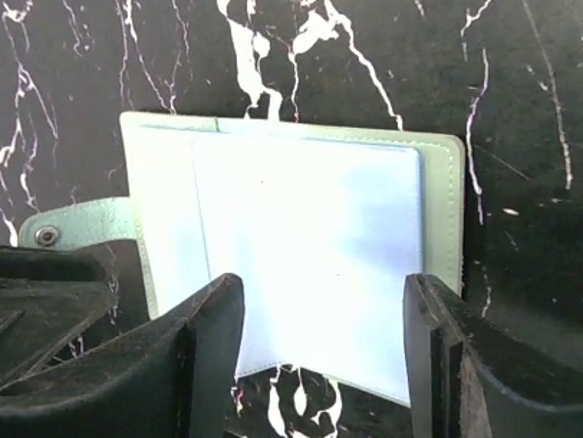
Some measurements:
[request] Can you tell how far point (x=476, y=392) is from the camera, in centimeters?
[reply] Roughly 7.0cm
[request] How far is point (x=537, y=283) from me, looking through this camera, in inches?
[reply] Roughly 6.8in
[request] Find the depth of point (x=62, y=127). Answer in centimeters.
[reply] Roughly 29.5cm
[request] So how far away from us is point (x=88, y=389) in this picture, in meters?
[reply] Roughly 0.074m
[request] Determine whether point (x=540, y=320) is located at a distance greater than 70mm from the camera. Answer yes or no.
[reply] Yes
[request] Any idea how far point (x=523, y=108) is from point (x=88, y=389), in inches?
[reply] Roughly 5.4in
